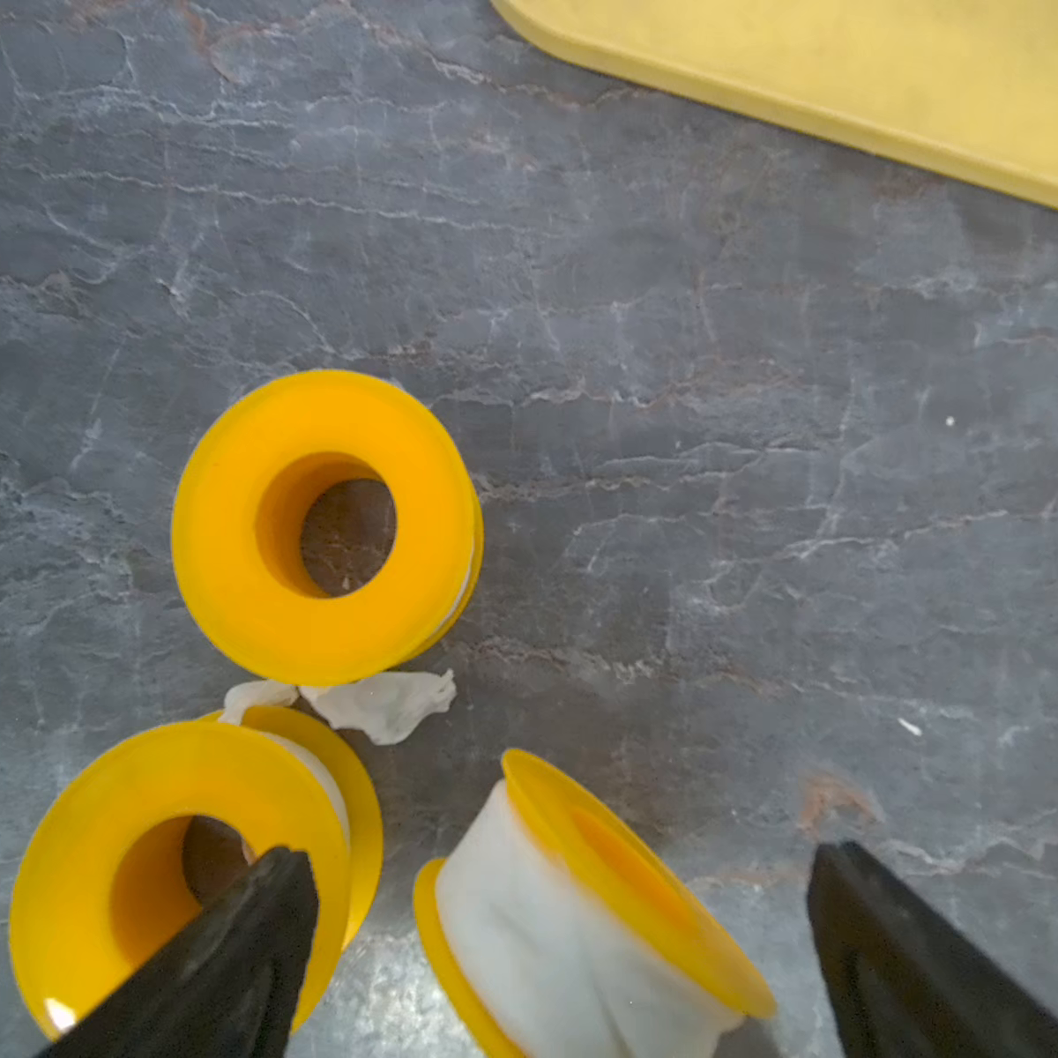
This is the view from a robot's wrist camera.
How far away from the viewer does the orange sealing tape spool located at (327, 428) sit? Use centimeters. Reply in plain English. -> From the lens, the orange sealing tape spool located at (327, 428) is about 11.8 centimeters away.
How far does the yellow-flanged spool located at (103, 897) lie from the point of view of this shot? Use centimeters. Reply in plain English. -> The estimated depth of the yellow-flanged spool located at (103, 897) from the camera is 10.5 centimeters.
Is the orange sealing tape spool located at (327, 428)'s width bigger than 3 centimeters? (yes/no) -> Yes
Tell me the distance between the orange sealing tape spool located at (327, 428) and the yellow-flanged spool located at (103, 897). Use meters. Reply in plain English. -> The orange sealing tape spool located at (327, 428) and the yellow-flanged spool located at (103, 897) sit about 0.089 meters from each other.
